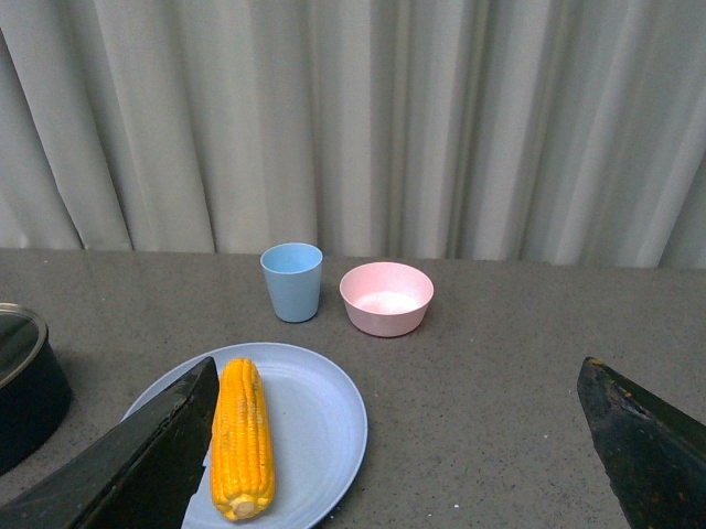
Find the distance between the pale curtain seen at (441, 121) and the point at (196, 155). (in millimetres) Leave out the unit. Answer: 365
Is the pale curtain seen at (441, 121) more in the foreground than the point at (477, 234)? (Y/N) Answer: Y
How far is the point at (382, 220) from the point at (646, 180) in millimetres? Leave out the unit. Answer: 400
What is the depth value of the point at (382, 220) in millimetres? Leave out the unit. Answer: 709
